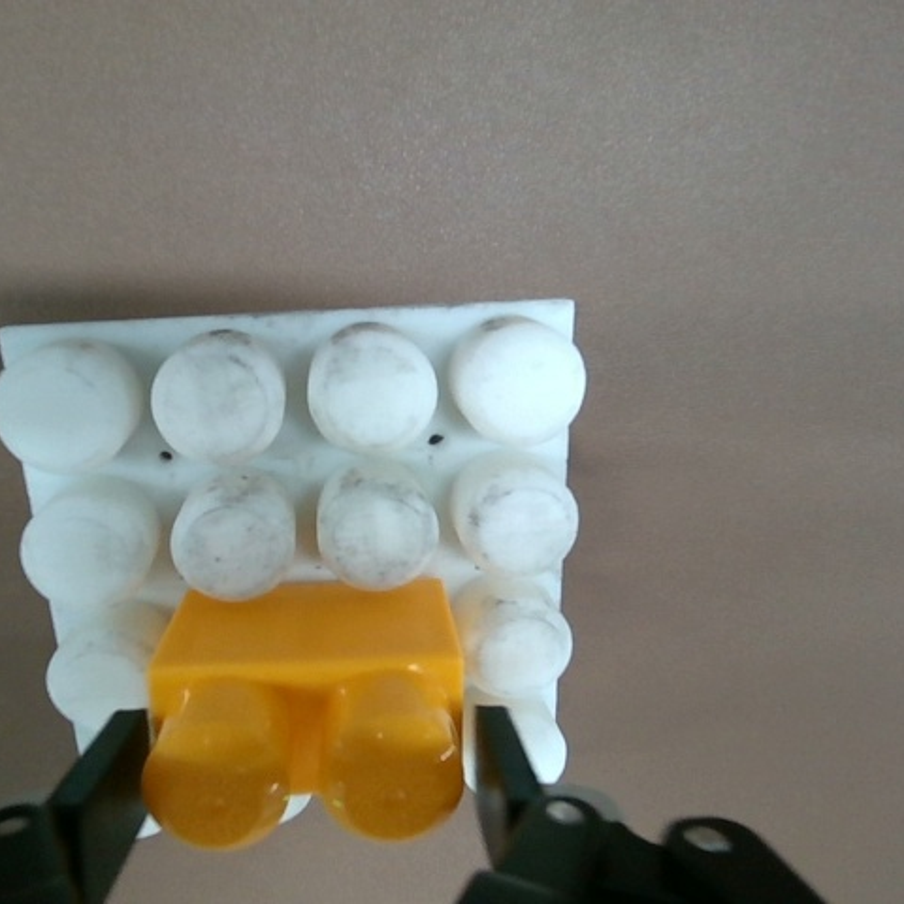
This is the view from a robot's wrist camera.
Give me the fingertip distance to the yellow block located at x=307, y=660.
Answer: 1.4 inches.
